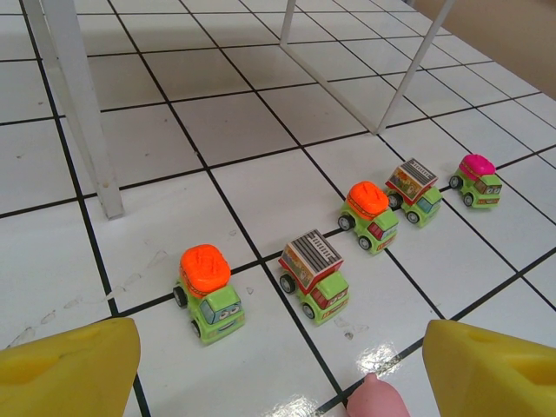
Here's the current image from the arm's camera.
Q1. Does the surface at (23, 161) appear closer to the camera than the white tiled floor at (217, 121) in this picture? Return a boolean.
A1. true

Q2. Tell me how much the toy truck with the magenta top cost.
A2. Can't tell from the photo.

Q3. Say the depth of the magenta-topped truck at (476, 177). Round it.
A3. approx. 33 centimetres

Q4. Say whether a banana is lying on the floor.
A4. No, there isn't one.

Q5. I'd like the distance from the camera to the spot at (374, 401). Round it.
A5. approx. 18 centimetres

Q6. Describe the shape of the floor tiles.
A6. The floor tiles are square.

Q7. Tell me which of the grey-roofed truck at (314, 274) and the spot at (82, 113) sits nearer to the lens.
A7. the spot at (82, 113)

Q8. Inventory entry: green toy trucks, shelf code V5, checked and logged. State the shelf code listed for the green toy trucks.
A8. The shelf code listed for the green toy trucks is V5.

